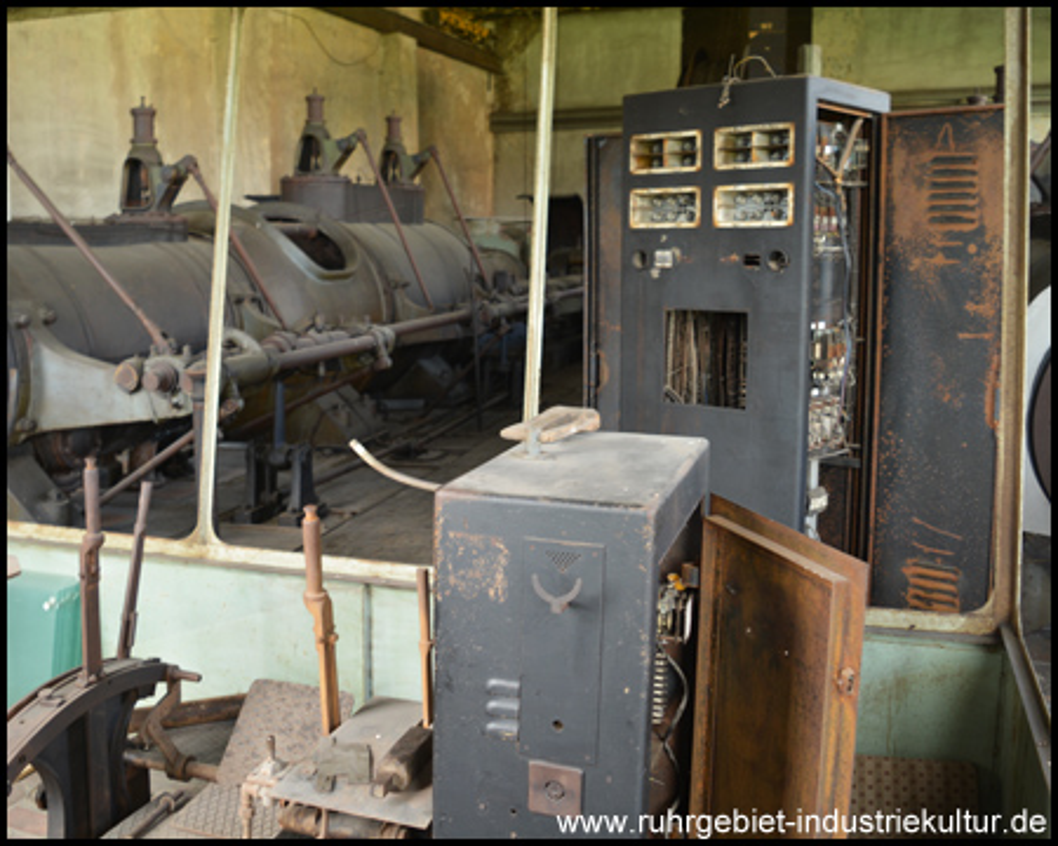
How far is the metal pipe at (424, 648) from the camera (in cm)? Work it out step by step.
Opposite edges: (422, 567), (429, 729)
True size ≈ 30.0 cm
Size in pixels = sqrt((429 - 422)^2 + (729 - 567)^2) = 162 px
Focal length ≈ 1040 px
Distance from the camera = focal length * true size / size in pixels = 1040 * 30.0 / 162 = 192.6 cm
